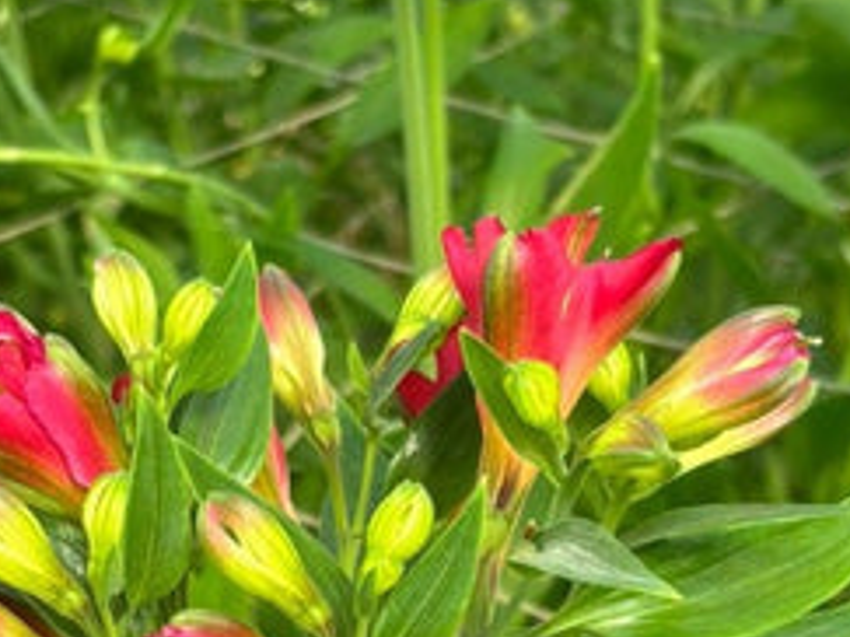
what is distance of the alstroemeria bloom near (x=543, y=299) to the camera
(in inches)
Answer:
Approx. 26.0 inches.
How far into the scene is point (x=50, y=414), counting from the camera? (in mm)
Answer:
Approx. 664 millimeters.
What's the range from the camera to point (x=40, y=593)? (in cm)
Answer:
Approx. 65.5 centimeters.
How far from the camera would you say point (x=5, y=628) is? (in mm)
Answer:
Approx. 657 millimeters.
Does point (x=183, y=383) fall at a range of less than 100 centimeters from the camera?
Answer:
Yes.
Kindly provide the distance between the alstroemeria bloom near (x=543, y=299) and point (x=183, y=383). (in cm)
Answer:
Approx. 7.3 centimeters.
